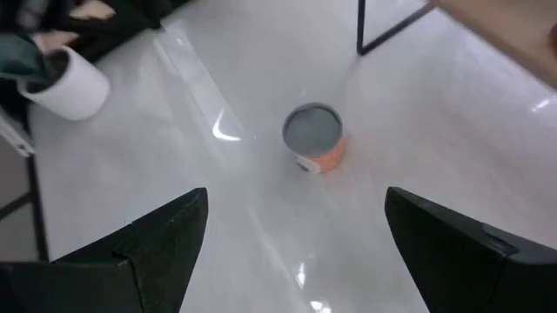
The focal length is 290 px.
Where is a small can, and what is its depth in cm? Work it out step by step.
Location: (314, 138)
Edge pixels: (298, 108), (335, 166)
Size in the image = √((335 − 298)² + (166 − 108)²) = 69 px
Actual size ≈ 7.7 cm
Distance = focal length × actual size / size in the image = 290 × 7.7 / 69 = 32.4 cm
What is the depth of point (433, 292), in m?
0.081
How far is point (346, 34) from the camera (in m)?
0.408
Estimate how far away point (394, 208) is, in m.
0.101
